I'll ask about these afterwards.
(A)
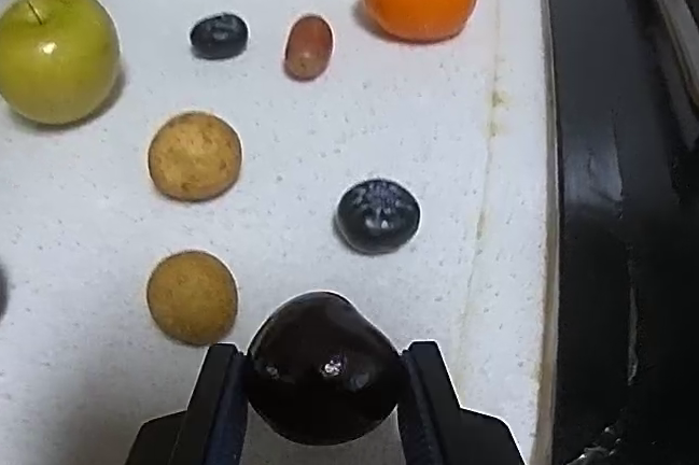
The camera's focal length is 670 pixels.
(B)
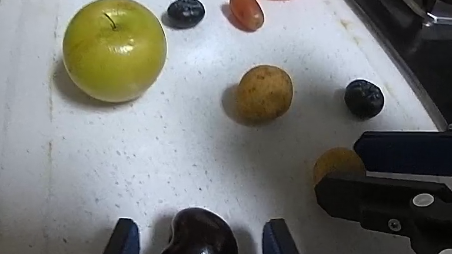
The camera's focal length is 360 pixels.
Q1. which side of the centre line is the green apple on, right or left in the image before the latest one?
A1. left

